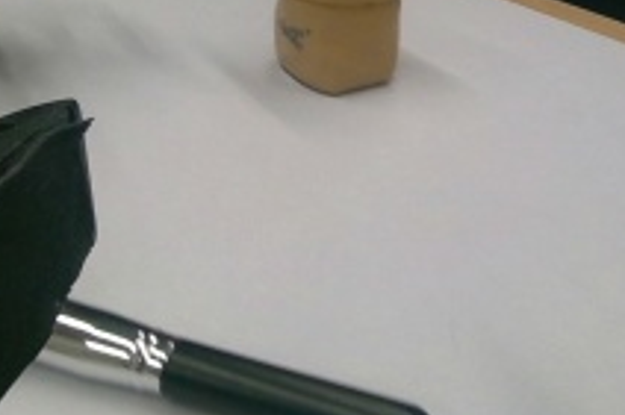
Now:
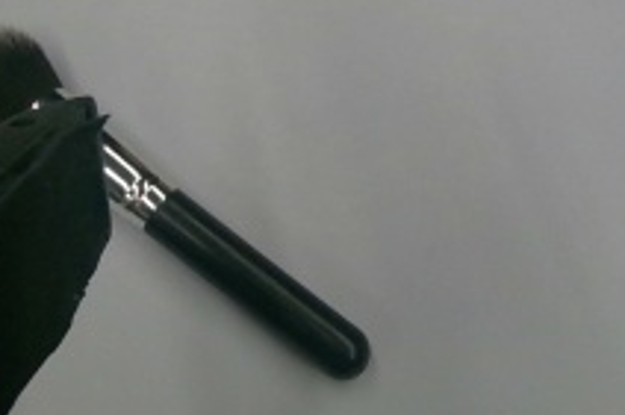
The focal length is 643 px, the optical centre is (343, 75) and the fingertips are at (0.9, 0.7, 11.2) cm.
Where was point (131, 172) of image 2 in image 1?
[132, 330]
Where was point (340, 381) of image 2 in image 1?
out of view
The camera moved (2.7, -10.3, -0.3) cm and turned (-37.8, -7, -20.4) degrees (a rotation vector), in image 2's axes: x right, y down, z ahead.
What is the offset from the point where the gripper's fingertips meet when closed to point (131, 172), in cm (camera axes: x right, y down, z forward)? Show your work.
Match in image 1: (132, 330)
Lens distortion: small
Without the rotation = (132, 330) rotated by (37.8, 7, 20.4) degrees = (221, -178)
Disparity in y = -178 - 172 = -350 px
Pixels from centre = -178 - 75 = -253 px
Depth = (focal length · move down - pixels from centre · move ahead) / disparity = (643 · (-10.3) - (-253) · (-0.3)) / (-350) = (-6622.9 - 75.9) / (-350) = -6698.8 / (-350) = 19.1 cm
Right of the camera = (x - centre x) · depth / focal length = (131 - 343) · 19.1 / 643 = -6.3 cm
Down from the camera = (y - centre y) · depth / focal length = (172 - 75) · 19.1 / 643 = 2.9 cm
From the fingertips = (right, down, depth) - fingertips = (-6.3, 2.9, 19.1) - (0.9, 0.7, 11.2) = (-7.2, 2.2, 7.9) cm
Is that point where the fingertips would close? no
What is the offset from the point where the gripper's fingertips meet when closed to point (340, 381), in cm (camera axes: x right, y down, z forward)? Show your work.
Match in image 1: out of view, so can't triangulate
Depth ≈ 20.1 cm
Right of the camera = (x - centre x) · depth / focal length = (340 - 343) · 20.1 / 643 = -0.1 cm
Down from the camera = (y - centre y) · depth / focal length = (381 - 75) · 20.1 / 643 = 9.6 cm
From the fingertips = (right, down, depth) - fingertips = (-0.1, 9.6, 20.1) - (0.9, 0.7, 11.2) = (-1.0, 8.9, 8.9) cm
Is that point where the fingertips would close? no
